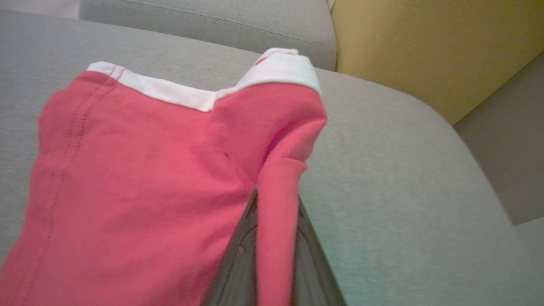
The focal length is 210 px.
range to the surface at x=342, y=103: 0.26m
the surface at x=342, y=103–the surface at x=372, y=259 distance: 0.19m
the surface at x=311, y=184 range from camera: 0.18m
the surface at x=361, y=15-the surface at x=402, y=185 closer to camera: the surface at x=402, y=185
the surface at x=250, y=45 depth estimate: 0.42m
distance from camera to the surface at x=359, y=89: 0.31m
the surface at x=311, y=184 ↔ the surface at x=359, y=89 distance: 0.21m
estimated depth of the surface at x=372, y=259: 0.15m
